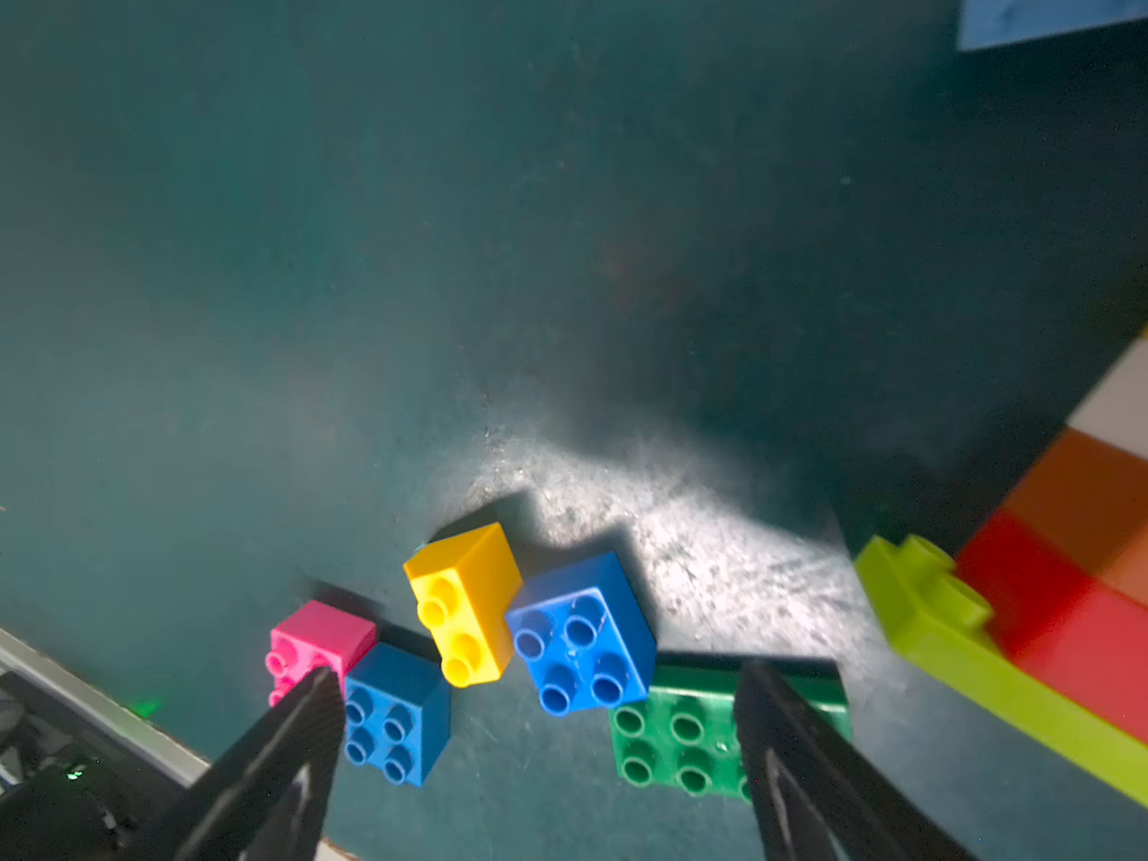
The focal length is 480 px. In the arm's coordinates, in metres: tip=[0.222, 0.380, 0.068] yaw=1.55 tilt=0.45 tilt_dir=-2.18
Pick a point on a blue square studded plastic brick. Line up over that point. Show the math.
Blue square studded plastic brick: at (577, 623)
Going straight down, the gripper lands at: (580, 595)
Gap right in the picture ~ 0.000 m
Gap up in the picture ~ -0.008 m
Picture right, in the arm's axes = (cos(yaw), sin(yaw)) = (cos(1.55), sin(1.55)) = (0.021, 1.000)
Picture up, in the arm's axes = (-sin(yaw), cos(yaw)) = (-1.000, 0.021)
Move = gap right * picture right + gap up * picture up = 0.000 * (0.021, 1.000) + (-0.008) * (-1.000, 0.021) = (0.008, 0.000) m
Target = tip + move = (0.222, 0.380) + (0.008, 0.000) = (0.230, 0.380) m
Length of the move = sqrt(0.008**2 + 0.000**2) = 0.008 m
Lined up before the move (within 0.02 m)? 0.008 < 0.02, so yes
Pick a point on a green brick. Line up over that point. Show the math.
Green brick: at (677, 745)
Going straight down, the gripper lands at: (580, 595)
Gap right in the picture ~ 0.027 m
Gap up in the picture ~ -0.045 m
Picture right, in the arm's axes = (cos(yaw), sin(yaw)) = (cos(1.55), sin(1.55)) = (0.021, 1.000)
Picture up, in the arm's axes = (-sin(yaw), cos(yaw)) = (-1.000, 0.021)
Move = gap right * picture right + gap up * picture up = 0.027 * (0.021, 1.000) + (-0.045) * (-1.000, 0.021) = (0.046, 0.026) m
Target = tip + move = (0.222, 0.380) + (0.046, 0.026) = (0.268, 0.406) m
Length of the move = sqrt(0.046**2 + 0.026**2) = 0.053 m
Lined up before the move (within 0.02 m)? 0.053 >= 0.02, so no
